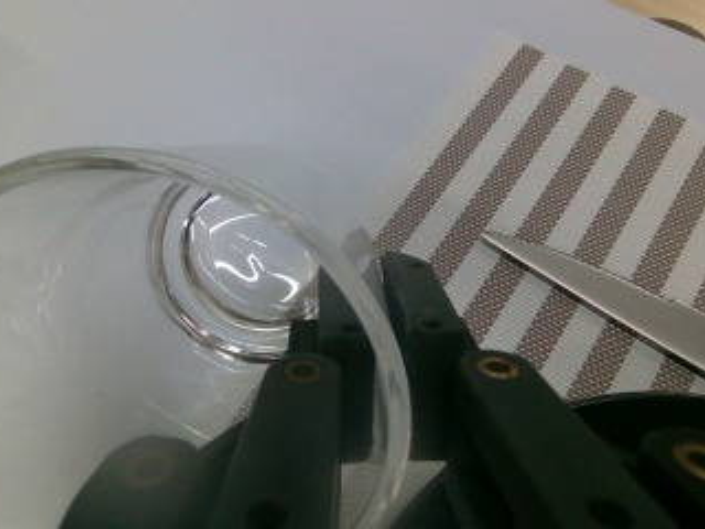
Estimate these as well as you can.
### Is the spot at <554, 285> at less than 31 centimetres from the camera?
Yes.

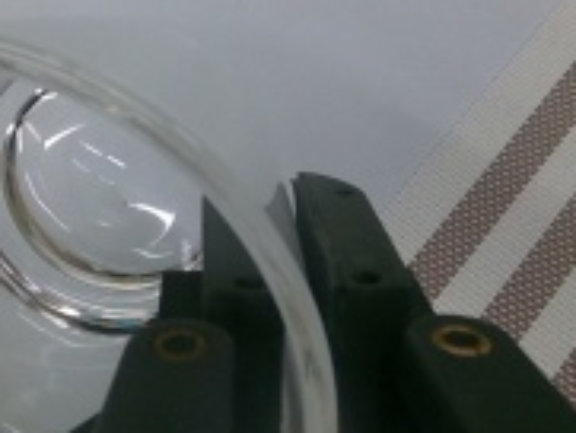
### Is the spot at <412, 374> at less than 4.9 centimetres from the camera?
No.

